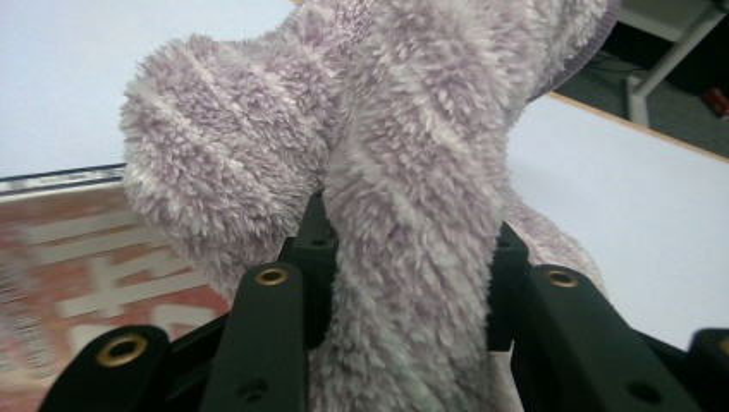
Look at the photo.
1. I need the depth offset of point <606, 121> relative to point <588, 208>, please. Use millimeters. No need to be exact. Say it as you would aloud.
fifty-six millimetres
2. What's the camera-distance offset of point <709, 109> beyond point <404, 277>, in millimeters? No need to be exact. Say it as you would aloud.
one thousand four hundred ninety-two millimetres
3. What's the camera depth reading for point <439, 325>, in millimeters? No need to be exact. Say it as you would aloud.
sixty-seven millimetres
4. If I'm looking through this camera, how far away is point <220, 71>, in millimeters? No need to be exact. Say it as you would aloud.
eighty-eight millimetres
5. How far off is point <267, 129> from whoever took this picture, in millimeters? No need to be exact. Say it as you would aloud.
ninety-two millimetres
